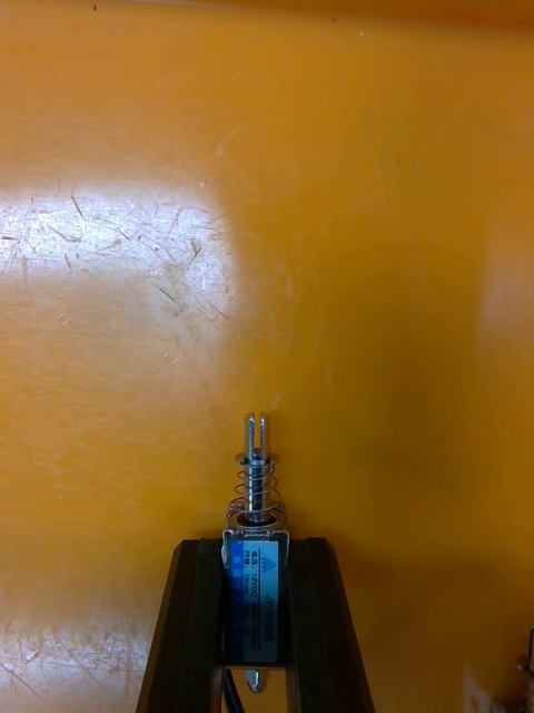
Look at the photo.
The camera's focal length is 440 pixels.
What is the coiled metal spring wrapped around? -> The spring is wrapped around a metal rod with a slotted end.
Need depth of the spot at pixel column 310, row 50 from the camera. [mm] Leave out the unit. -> 101
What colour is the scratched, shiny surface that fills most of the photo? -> Orange-yellow
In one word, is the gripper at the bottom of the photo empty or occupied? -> Occupied
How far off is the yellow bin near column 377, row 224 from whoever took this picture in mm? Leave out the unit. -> 103
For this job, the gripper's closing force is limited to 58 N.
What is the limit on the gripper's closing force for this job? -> 58 N
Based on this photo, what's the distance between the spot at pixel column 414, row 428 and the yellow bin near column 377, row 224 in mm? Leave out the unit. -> 49
